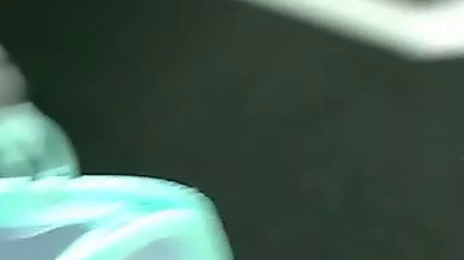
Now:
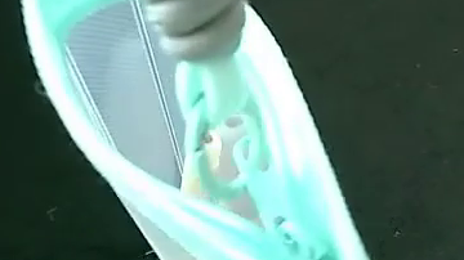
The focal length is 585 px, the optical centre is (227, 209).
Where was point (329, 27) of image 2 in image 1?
[176, 148]
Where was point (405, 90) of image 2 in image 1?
[253, 182]
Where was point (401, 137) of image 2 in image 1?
[259, 221]
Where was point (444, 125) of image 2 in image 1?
[292, 202]
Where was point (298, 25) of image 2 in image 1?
[150, 153]
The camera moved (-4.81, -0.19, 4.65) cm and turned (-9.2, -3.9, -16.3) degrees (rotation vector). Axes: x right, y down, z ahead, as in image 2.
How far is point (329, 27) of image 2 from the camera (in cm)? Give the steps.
In image 1: (176, 148)
Lens distortion: small
Without the rotation = (176, 148) rotated by (9.2, 3.9, 16.3) degrees = (248, 45)
Disparity in x = 248 − 329 = -81 px
Pixels from centre = 248 − 227 = 21 px
Depth = (focal length × move right − pixels from centre × move ahead) / disparity = (585 × (-4.81) − 21 × 4.65) / (-81) = (-2813.85 − 97.65) / (-81) = -2911.5 / (-81) = 35.9 cm
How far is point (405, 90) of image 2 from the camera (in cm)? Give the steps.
In image 1: (253, 182)
Lens distortion: small
Without the rotation = (253, 182) rotated by (9.2, 3.9, 16.3) degrees = (314, 102)
Disparity in x = 314 − 405 = -91 px
Pixels from centre = 314 − 227 = 87 px
Depth = (focal length × move right − pixels from centre × move ahead) / disparity = (585 × (-4.81) − 87 × 4.65) / (-91) = (-2813.85 − 404.55) / (-91) = -3218.4 / (-91) = 35.4 cm
